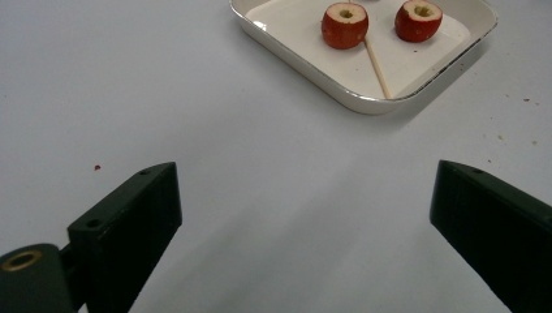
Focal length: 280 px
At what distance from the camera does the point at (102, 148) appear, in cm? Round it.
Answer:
About 15 cm.
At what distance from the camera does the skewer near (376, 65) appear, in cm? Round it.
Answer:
About 19 cm.
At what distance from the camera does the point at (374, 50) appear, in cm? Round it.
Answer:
About 20 cm.
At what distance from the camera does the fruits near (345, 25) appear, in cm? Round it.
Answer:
About 18 cm.
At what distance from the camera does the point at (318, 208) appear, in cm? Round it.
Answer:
About 14 cm.
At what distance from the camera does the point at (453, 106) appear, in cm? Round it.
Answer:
About 17 cm.
